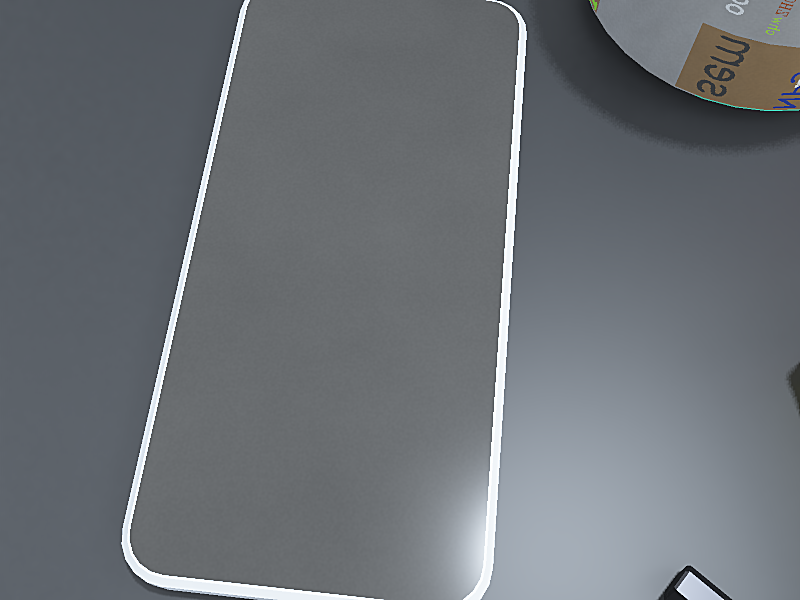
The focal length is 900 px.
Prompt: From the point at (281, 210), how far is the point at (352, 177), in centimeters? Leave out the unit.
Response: 1.8

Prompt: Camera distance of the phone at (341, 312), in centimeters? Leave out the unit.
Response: 19.6

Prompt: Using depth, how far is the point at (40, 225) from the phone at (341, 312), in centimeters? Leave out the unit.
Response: 7.8

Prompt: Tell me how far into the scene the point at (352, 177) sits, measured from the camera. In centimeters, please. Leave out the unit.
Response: 21.0

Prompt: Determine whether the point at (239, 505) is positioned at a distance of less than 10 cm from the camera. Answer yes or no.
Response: no

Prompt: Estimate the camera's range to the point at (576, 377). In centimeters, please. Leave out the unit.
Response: 19.8

